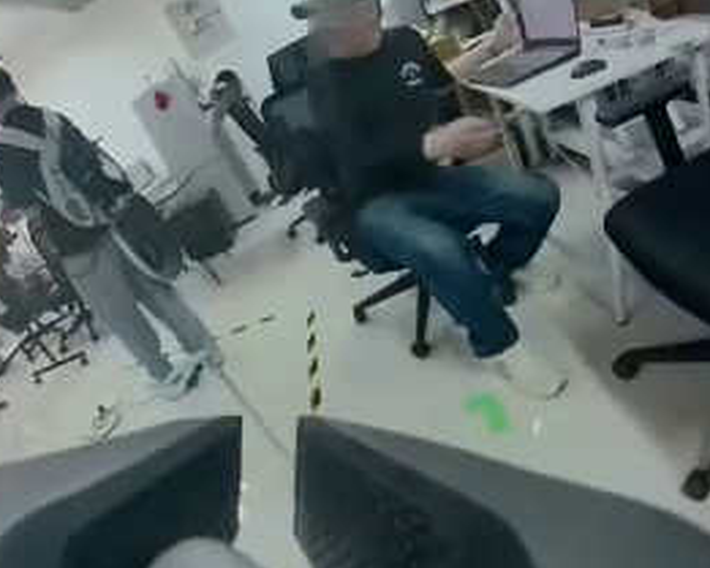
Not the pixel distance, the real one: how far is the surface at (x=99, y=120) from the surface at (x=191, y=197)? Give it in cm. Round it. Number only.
139

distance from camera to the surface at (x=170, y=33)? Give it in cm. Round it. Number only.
321

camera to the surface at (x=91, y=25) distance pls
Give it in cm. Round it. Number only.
305

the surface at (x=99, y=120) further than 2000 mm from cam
yes

